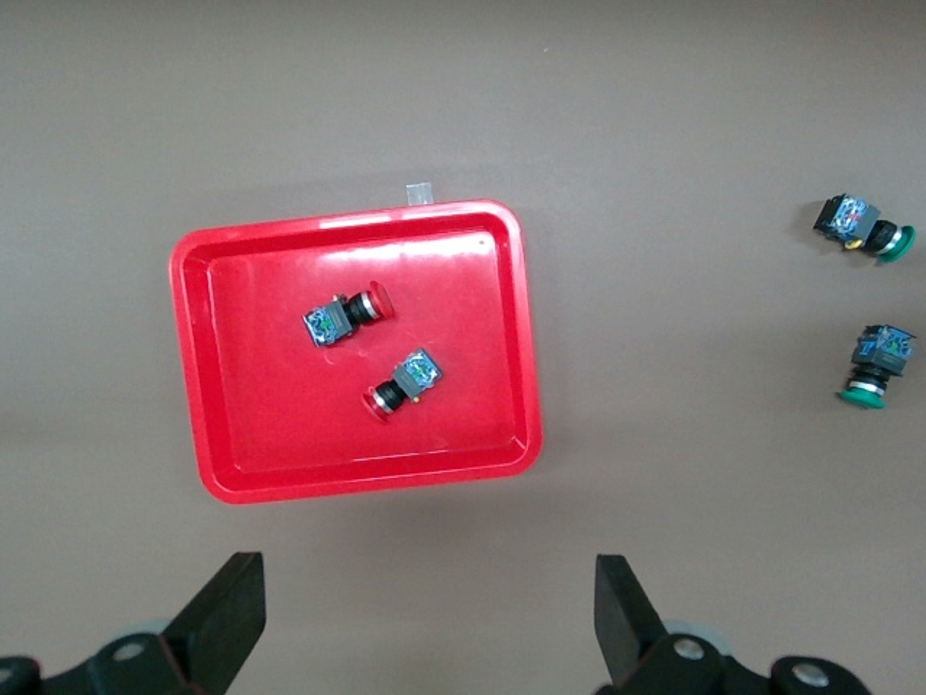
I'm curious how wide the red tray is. roughly 13 inches
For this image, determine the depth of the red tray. roughly 22 inches
